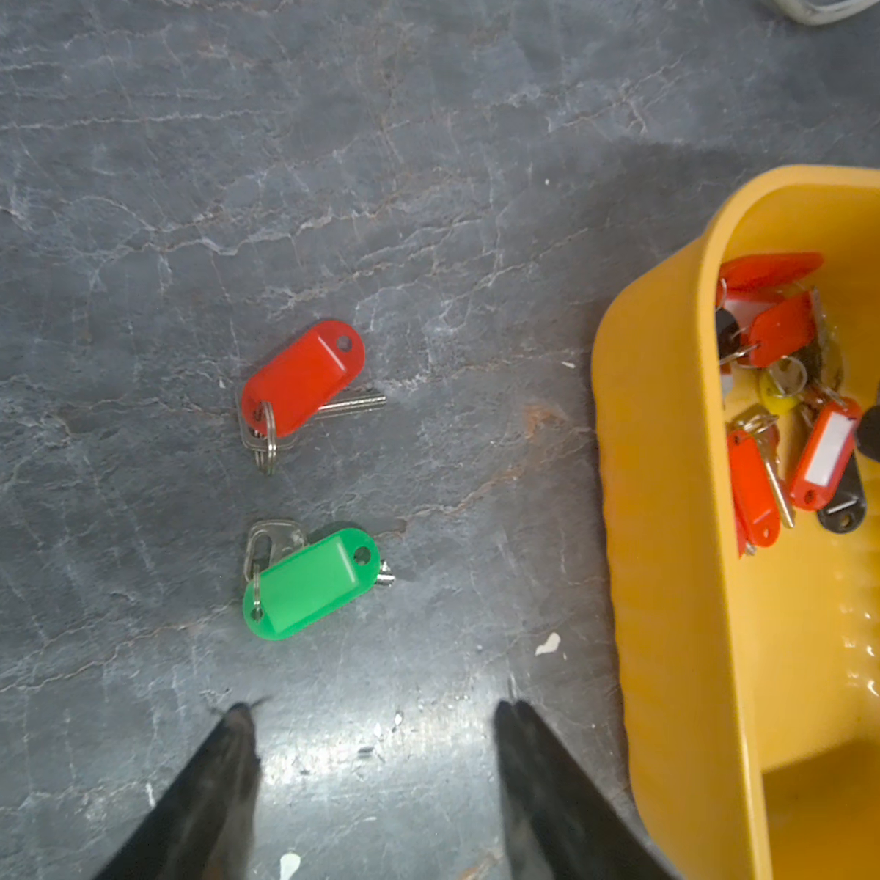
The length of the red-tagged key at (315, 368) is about 4.9 centimeters.
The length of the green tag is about 4.9 centimeters.
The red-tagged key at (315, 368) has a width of 2.2 centimeters.
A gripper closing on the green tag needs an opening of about 2.2 centimeters.
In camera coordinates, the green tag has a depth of 16.8 centimeters.
